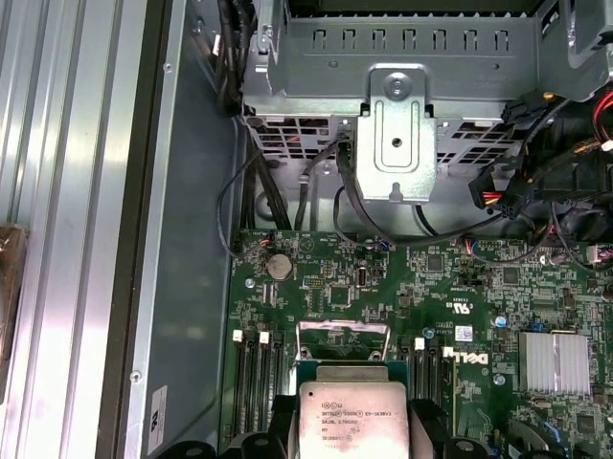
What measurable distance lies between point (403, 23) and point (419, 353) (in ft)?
0.76

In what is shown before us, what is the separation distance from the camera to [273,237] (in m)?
0.31

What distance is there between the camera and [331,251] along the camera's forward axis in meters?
0.30

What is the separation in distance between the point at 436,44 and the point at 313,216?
5.95 inches

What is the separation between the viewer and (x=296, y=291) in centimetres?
30.2

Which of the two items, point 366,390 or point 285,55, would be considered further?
point 285,55

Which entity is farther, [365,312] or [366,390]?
[365,312]

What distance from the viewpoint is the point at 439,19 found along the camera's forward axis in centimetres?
23.1

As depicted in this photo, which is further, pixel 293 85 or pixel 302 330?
pixel 302 330

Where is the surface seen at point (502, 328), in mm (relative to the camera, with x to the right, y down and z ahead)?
(154, 73, 294)

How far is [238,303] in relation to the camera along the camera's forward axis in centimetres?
30.3

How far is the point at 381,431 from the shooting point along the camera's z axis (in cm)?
13.9

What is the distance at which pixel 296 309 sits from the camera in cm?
30.1

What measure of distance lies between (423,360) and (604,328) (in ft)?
0.47

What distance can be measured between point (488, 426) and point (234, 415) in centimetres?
19.5

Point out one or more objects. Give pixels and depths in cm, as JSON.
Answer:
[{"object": "cpu cover", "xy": [344, 333], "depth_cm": 29.8}]

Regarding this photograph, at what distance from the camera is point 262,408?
0.29 metres

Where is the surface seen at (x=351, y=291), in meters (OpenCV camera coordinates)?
(0.037, 0.044, 0.301)
